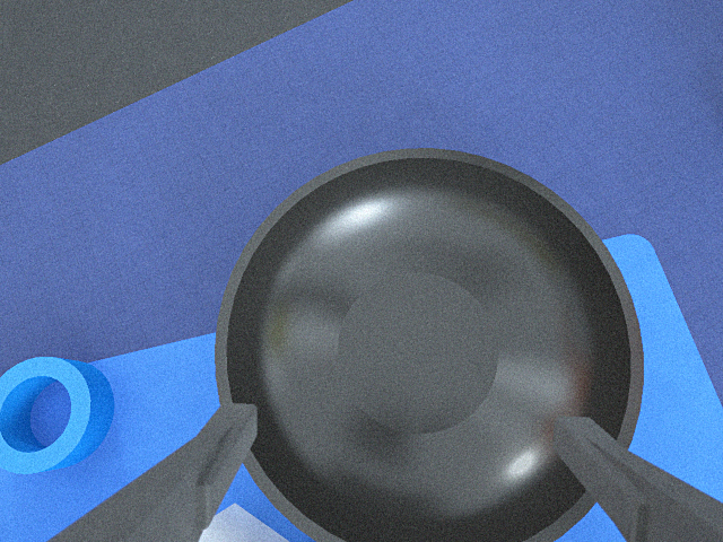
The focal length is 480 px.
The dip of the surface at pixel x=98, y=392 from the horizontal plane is 90 degrees.
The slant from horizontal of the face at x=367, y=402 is 0 degrees.
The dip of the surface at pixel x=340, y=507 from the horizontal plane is 56 degrees.
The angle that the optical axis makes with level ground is 74 degrees.
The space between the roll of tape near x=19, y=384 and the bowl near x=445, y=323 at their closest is 67 mm.
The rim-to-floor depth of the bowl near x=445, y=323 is 42 mm.
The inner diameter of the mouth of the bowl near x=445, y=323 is 153 mm.
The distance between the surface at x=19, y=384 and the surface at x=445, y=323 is 194 mm.
